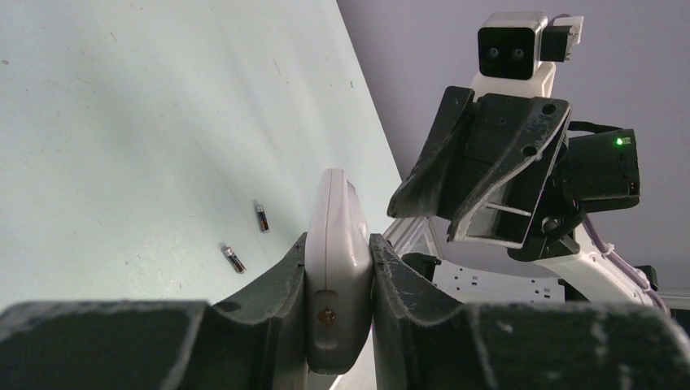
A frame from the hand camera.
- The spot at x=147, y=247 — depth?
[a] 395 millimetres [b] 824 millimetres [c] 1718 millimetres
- [a] 395 millimetres
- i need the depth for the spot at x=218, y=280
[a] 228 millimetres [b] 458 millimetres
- [b] 458 millimetres
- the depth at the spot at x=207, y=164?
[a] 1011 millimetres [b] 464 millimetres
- [b] 464 millimetres
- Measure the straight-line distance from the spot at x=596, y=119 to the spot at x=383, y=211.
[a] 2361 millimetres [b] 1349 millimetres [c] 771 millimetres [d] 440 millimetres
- [d] 440 millimetres
